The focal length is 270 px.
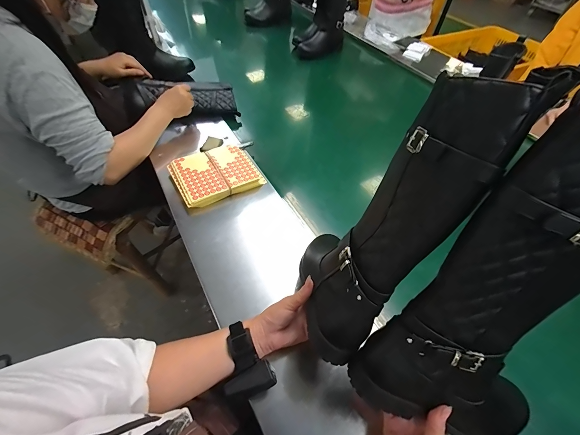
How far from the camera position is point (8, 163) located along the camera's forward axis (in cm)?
62.2

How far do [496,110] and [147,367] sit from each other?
1.590 feet

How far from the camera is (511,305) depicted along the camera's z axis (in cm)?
27.3

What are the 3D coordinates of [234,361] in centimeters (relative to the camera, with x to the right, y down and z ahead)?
(-8.2, 21.3, 40.1)

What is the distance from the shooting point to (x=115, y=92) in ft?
2.532

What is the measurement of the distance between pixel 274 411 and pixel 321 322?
0.181m

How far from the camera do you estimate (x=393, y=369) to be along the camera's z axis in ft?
1.041

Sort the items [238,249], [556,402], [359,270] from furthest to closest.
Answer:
[556,402] → [238,249] → [359,270]

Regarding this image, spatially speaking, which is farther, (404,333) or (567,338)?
(567,338)

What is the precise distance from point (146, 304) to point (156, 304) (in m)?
0.044

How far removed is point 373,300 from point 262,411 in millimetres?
265

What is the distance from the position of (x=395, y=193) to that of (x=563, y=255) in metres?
0.153

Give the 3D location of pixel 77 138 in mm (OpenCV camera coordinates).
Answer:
(-442, -166, 566)

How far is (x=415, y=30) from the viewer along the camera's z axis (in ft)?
4.559

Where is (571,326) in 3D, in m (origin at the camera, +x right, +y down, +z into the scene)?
(0.963, 0.372, 0.929)

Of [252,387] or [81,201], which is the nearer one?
[252,387]

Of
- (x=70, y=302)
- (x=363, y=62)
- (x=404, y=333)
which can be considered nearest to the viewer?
(x=404, y=333)

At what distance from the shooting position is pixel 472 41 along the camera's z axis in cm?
151.8

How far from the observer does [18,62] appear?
19.61 inches

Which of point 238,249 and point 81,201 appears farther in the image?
point 81,201

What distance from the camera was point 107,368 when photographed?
0.315 meters

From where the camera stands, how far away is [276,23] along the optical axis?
1.530 metres

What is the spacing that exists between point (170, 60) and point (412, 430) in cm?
118.7
